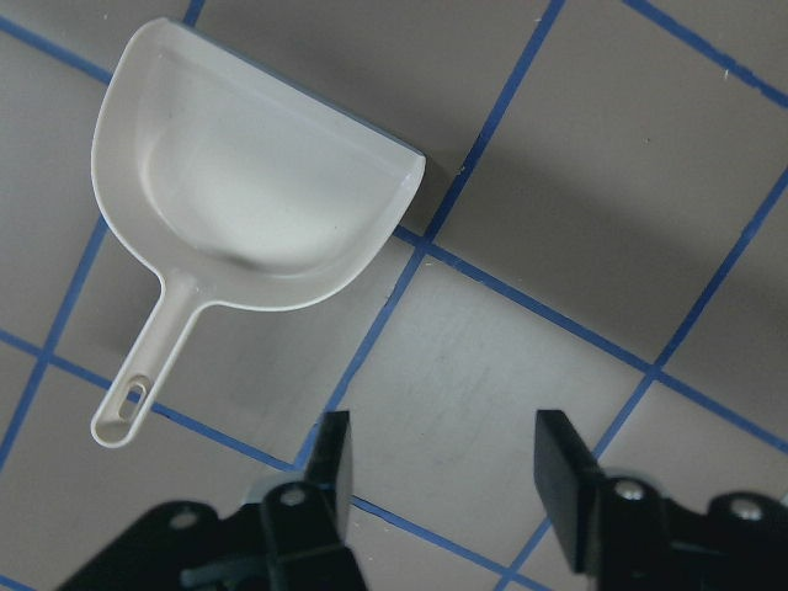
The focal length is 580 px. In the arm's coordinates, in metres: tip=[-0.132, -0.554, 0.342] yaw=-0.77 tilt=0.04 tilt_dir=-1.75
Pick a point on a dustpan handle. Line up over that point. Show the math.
Dustpan handle: pixel (121, 413)
Spot straight below the gripper: (417, 246)
Offset right in the image ≈ -0.241 m
Offset up in the image ≈ -0.124 m
Image right, in the arm's axes = (cos(yaw), sin(yaw)) = (cos(-0.77), sin(-0.77)) = (0.718, -0.696)
Image up, in the arm's axes = (-sin(yaw), cos(yaw)) = (0.696, 0.718)
Move = offset right × image right + offset up × image up = -0.241 × (0.718, -0.696) + (-0.124) × (0.696, 0.718) = (-0.259, 0.079) m
New position = tip + move = (-0.132, -0.554) + (-0.259, 0.079) = (-0.391, -0.475) m
Length of the move = √((-0.259)² + 0.079²) = 0.271 m
Lined up before the move (within 0.02 m)? 0.271 ≥ 0.02, so no
